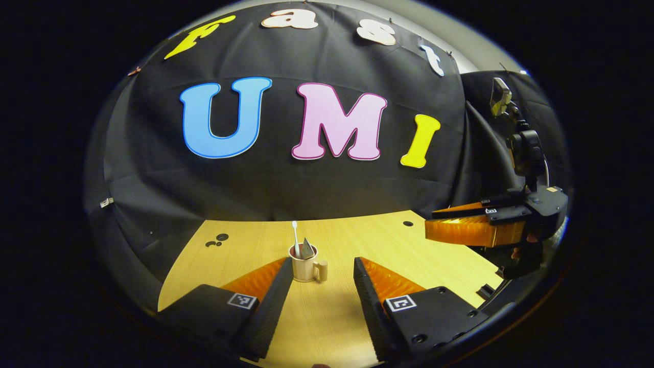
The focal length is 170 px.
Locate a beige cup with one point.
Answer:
(304,269)

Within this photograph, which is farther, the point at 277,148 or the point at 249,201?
the point at 249,201

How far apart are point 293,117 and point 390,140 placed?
1.331 feet

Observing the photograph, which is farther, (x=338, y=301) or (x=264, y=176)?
(x=264, y=176)

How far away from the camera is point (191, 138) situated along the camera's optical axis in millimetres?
393

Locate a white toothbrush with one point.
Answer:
(294, 227)

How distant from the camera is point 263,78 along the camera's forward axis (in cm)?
39.4

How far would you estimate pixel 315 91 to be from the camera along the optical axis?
1.528 feet

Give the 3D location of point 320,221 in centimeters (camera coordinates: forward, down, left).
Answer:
(74.2, 17.8, 3.2)

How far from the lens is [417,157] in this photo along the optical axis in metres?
0.701

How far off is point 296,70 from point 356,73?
222mm

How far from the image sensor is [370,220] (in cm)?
77.9

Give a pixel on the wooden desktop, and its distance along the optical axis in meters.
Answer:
(388, 245), 0.570 meters

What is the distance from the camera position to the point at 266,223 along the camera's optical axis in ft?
2.248

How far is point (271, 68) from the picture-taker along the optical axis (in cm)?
38.6

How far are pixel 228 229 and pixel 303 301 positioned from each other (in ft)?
1.530

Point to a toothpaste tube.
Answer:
(307, 249)

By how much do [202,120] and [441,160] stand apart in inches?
43.66

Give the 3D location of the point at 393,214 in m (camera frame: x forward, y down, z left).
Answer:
(0.852, 0.169, -0.373)

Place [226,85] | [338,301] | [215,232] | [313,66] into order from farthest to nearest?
1. [215,232]
2. [313,66]
3. [226,85]
4. [338,301]

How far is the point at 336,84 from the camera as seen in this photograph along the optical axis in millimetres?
472
